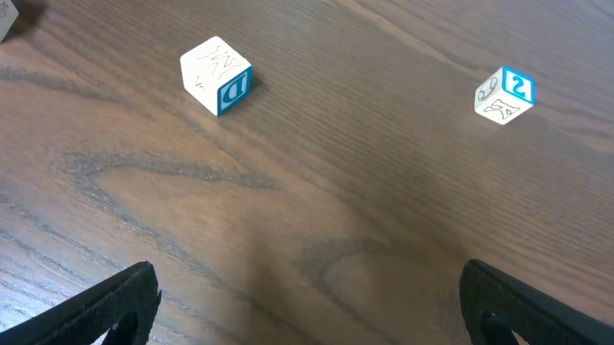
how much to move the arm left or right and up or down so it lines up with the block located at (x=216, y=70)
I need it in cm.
Shift it 5.1 cm left and 5.0 cm up.
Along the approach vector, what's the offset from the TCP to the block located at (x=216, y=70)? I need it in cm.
That'd be 11.2 cm.
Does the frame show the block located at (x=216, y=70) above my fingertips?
Yes.
